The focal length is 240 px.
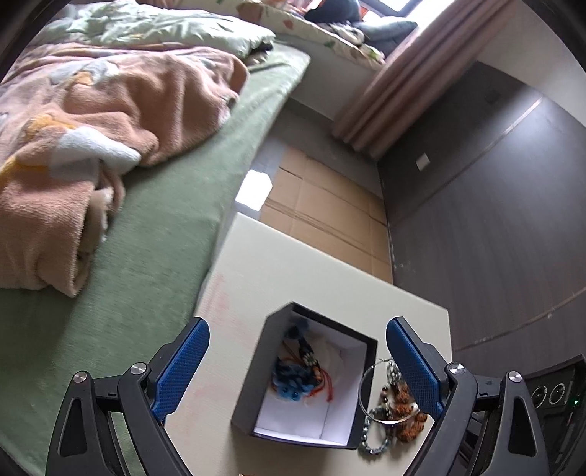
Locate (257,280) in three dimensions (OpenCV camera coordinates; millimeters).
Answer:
(-39, 46, 252)

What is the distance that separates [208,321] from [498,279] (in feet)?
2.752

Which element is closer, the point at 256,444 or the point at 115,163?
the point at 256,444

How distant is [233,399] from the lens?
6.77 inches

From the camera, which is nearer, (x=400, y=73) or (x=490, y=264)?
(x=490, y=264)

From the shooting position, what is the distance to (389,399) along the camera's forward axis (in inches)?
9.44

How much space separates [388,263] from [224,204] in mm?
1005

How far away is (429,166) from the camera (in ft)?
3.622

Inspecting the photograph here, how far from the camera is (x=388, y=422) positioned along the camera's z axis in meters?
0.209

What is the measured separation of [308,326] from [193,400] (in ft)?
0.421

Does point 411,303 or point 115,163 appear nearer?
point 115,163

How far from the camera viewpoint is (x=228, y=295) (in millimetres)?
226

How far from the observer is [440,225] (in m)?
0.904

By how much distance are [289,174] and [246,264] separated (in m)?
0.926

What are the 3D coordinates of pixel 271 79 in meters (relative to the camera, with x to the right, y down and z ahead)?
(-0.066, -0.482, 0.597)

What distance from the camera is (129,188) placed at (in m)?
0.227

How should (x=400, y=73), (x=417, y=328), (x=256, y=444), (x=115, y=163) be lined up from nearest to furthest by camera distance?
1. (x=256, y=444)
2. (x=115, y=163)
3. (x=417, y=328)
4. (x=400, y=73)

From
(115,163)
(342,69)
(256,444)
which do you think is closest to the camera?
(256,444)

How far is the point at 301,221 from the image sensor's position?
0.981 m

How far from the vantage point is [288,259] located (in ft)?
0.939

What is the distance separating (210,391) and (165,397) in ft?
0.452

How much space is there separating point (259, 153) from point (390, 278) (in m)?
0.883

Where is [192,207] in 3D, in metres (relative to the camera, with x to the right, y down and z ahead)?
(-0.119, -0.037, 0.261)
